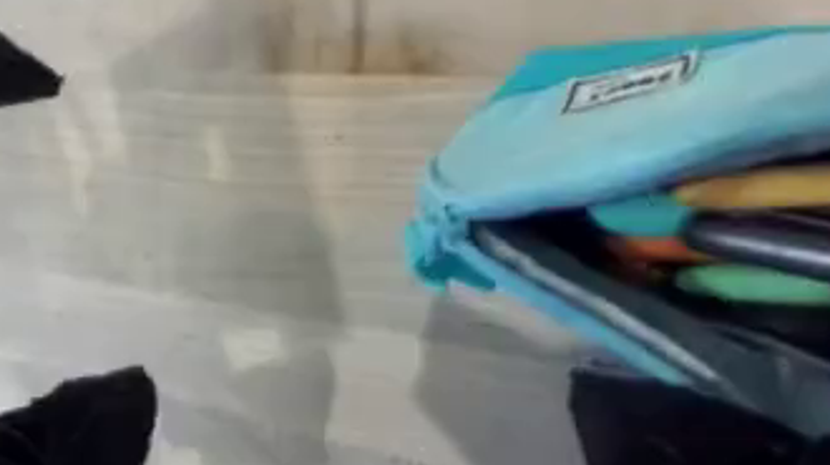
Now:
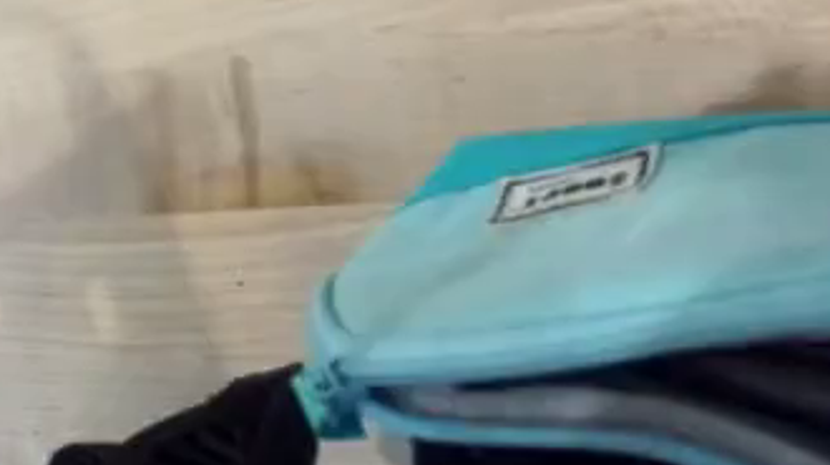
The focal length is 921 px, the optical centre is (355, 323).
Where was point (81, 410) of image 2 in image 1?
[188, 239]
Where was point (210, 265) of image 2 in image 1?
[314, 119]
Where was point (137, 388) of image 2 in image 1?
[239, 220]
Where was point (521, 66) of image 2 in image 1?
out of view
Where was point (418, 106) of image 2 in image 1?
out of view
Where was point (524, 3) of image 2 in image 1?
out of view
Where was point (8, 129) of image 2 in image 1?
out of view
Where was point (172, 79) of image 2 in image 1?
out of view
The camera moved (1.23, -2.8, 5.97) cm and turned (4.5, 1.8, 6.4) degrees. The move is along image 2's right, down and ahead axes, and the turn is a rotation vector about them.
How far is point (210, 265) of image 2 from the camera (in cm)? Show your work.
In image 1: (314, 119)
Lens distortion: small
Without the rotation = (314, 119) rotated by (-4.5, -1.8, -6.4) degrees = (268, 201)
Disparity in y = 201 − 265 = -64 px
Pixels from centre = 201 − 323 = -122 px
Depth = (focal length × move down − pixels from centre × move ahead) ÷ disparity = (921 × (-2.8) − (-122) × 5.97) ÷ (-64) = (-2578.8 − (-728.34)) ÷ (-64) = -1850.46 ÷ (-64) = 28.9 cm
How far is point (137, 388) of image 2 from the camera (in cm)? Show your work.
In image 1: (239, 220)
Lens distortion: small
Without the rotation = (239, 220) rotated by (-4.5, -1.8, -6.4) degrees = (203, 307)
Disparity in y = 307 − 388 = -81 px
Pixels from centre = 307 − 323 = -16 px
Depth = (focal length × move down − pixels from centre × move ahead) ÷ disparity = (921 × (-2.8) − (-16) × 5.97) ÷ (-81) = (-2578.8 − (-95.52)) ÷ (-81) = -2483.28 ÷ (-81) = 30.7 cm
